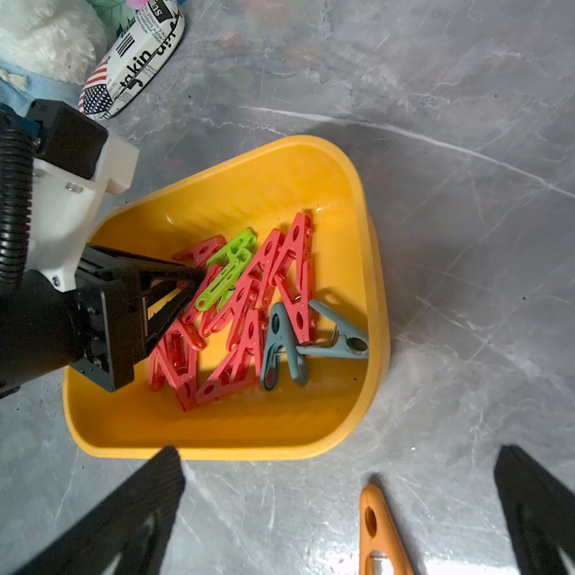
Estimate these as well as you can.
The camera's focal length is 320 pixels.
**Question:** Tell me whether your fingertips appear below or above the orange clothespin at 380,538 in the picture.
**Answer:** Above.

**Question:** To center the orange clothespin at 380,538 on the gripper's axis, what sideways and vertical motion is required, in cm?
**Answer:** 2.8 cm to the right; 11.2 cm down.

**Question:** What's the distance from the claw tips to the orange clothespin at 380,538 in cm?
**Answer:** 12.2 cm.

